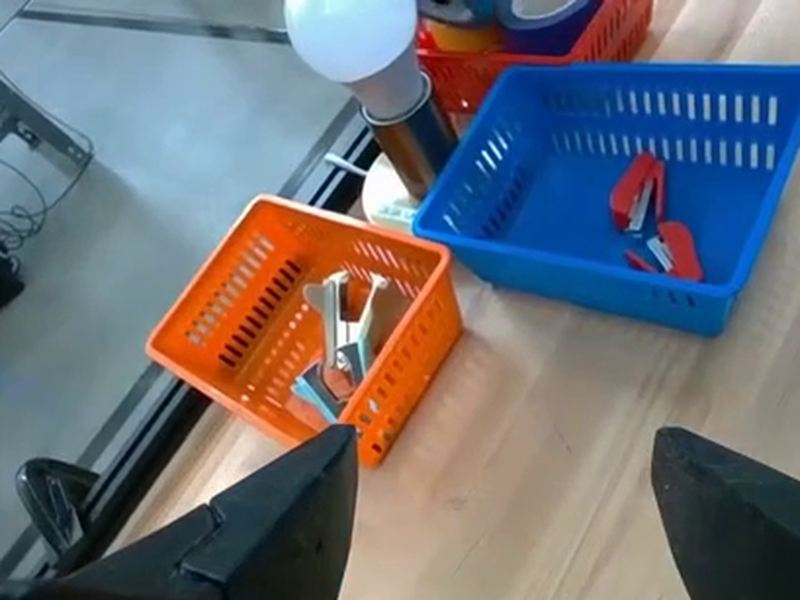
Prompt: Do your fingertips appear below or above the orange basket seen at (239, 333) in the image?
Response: The fingertips appear below the orange basket seen at (239, 333) in the image.

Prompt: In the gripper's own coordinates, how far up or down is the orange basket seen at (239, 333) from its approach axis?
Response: The up/down offset of the orange basket seen at (239, 333) from the tool axis, in the gripper frame, is 6.1cm down.

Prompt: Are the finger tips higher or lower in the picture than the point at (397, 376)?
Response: In the picture, the finger tips appear lower than the point at (397, 376).

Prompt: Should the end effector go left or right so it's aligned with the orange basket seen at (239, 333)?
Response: To line up with the orange basket seen at (239, 333), the gripper must shift left.

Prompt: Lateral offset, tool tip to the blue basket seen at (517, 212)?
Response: The side-to-side move that centers the gripper on the blue basket seen at (517, 212) is 2.6cm to the right.

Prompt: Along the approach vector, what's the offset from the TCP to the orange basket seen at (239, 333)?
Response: Projected onto the approach axis, the distance from the fingertips to the orange basket seen at (239, 333) comes to 26.7cm.

